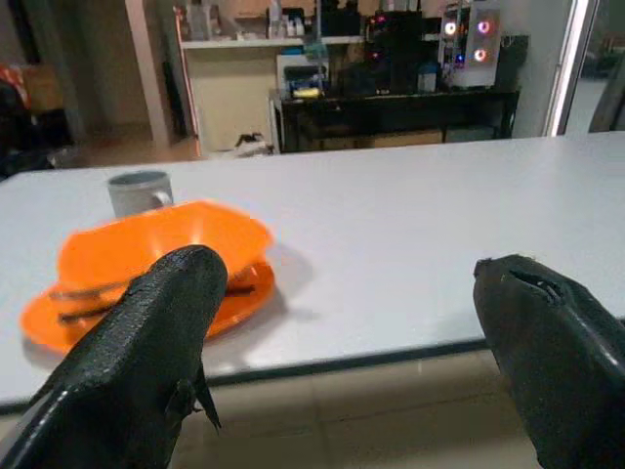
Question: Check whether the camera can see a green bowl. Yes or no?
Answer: no

